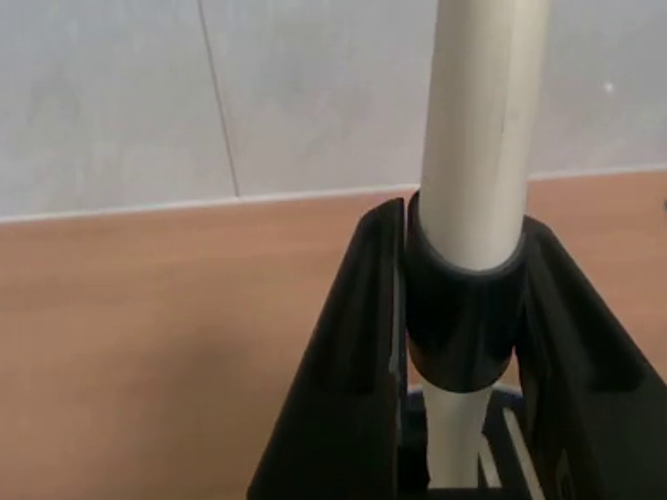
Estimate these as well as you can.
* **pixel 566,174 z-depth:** 73.7 cm
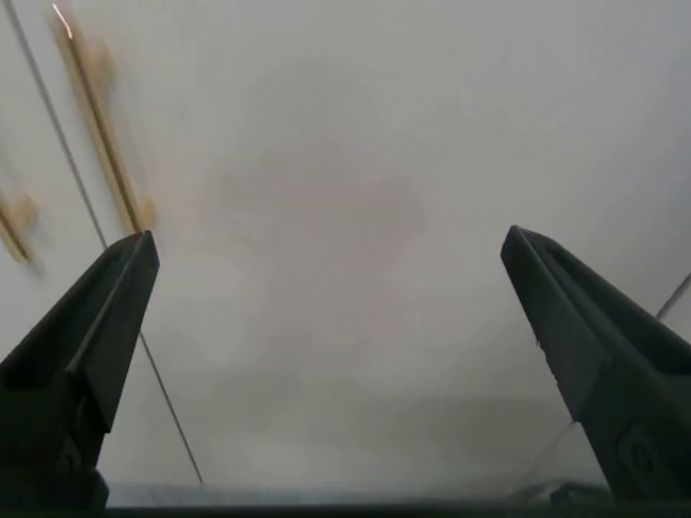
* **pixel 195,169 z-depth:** 26.6 cm
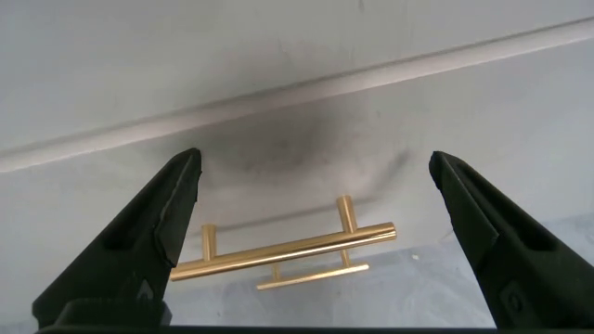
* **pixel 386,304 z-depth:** 59.8 cm
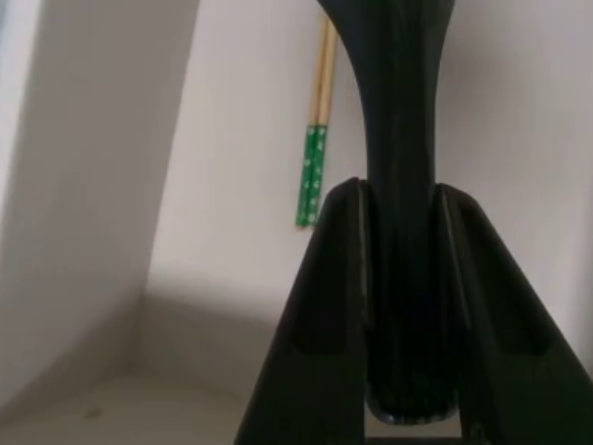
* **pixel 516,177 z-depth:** 34.0 cm
